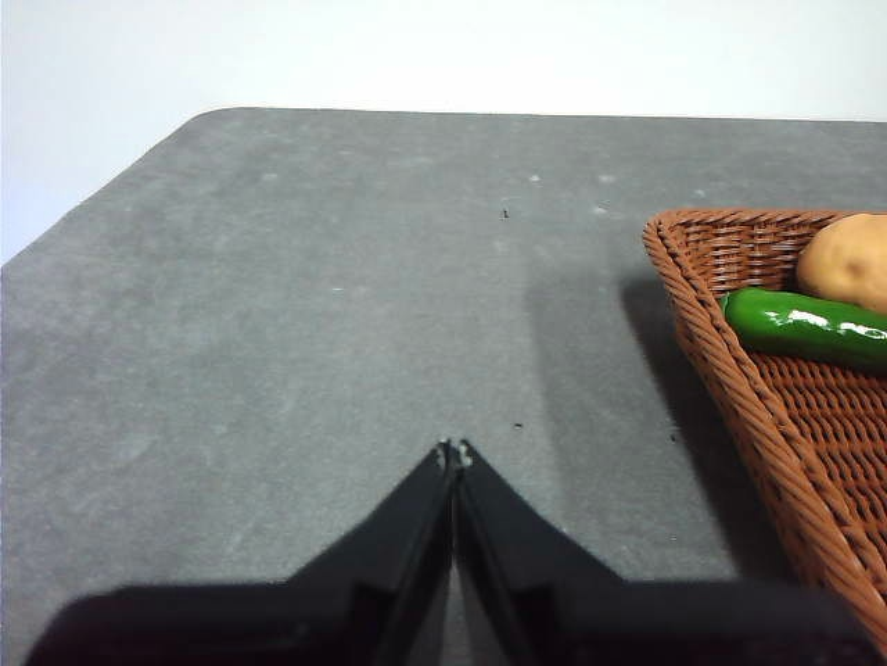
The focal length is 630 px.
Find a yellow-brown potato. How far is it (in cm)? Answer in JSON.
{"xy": [841, 267], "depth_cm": 31.8}
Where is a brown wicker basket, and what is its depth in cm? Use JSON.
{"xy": [790, 454], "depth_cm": 20.6}
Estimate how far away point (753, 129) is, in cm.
68.3
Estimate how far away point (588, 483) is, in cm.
27.3
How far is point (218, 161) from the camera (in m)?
0.587
